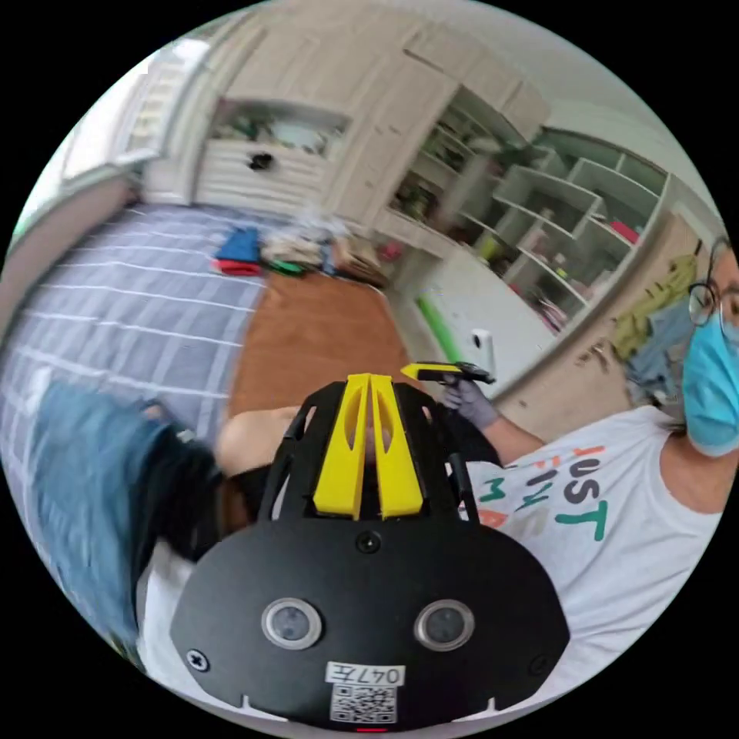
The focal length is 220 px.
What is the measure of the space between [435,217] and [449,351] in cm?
202.7

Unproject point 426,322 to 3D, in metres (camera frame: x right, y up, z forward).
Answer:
(0.801, 0.758, 3.036)

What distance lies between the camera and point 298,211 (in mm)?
1832

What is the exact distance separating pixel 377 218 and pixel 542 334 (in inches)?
83.72

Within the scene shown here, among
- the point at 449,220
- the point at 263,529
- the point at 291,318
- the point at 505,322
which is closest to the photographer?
the point at 263,529

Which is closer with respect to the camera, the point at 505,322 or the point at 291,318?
the point at 291,318

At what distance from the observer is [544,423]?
62.50 inches

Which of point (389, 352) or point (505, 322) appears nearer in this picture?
point (389, 352)

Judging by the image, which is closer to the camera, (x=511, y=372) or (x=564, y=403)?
(x=564, y=403)

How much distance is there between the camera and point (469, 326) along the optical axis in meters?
2.348

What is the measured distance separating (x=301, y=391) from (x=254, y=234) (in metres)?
1.253

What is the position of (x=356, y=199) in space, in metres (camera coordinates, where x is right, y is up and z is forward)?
(-0.162, 1.878, 1.882)

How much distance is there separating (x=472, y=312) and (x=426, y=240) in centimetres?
108.4

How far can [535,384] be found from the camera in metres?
1.734

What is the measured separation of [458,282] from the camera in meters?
2.544

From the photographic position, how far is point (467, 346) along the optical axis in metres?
2.383

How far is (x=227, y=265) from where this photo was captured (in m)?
1.044

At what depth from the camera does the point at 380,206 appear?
6.532 feet

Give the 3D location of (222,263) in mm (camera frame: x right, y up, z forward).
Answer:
(-917, 676, 1031)

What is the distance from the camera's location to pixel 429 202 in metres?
2.643

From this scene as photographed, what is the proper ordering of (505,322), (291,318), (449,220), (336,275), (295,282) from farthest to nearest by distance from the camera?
(449,220) → (505,322) → (336,275) → (295,282) → (291,318)

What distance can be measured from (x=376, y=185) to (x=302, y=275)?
1.486 metres

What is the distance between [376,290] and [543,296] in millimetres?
1770
